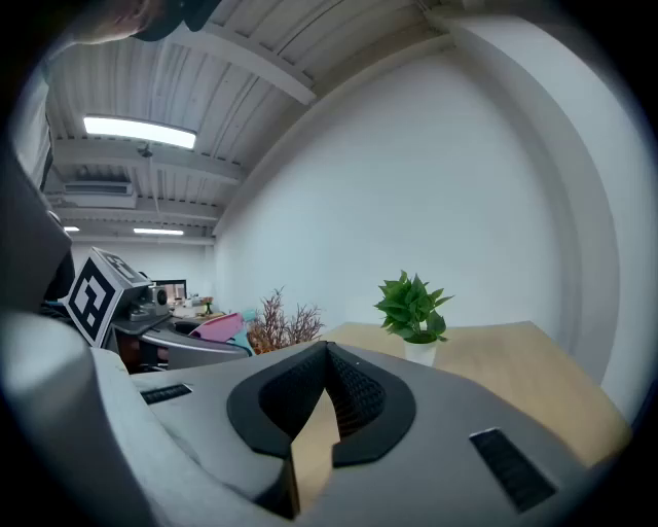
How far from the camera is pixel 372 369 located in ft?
0.240

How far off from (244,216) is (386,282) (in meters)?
2.275

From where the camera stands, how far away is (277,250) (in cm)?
146.4

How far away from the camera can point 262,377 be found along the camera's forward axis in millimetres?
61

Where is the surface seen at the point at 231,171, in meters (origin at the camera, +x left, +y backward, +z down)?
(1.531, -2.000, -1.412)

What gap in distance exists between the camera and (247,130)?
154.1 centimetres

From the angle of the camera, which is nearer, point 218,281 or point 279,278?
point 279,278

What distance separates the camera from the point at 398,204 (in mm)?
765

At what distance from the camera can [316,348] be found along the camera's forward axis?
10.1cm

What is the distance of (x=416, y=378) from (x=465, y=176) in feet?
2.971

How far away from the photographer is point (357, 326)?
0.859 metres

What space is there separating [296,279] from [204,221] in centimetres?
395.4

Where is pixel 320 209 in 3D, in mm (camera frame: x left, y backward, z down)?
(69, -1116, -385)

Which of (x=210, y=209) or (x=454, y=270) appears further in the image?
(x=210, y=209)

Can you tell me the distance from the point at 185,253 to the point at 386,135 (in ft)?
16.278

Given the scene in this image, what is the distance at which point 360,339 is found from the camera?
26.76 inches

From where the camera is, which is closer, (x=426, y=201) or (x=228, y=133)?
(x=426, y=201)

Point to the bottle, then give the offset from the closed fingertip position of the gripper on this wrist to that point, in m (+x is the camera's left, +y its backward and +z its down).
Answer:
(217, 327), offset (0.114, -0.032, 0.018)
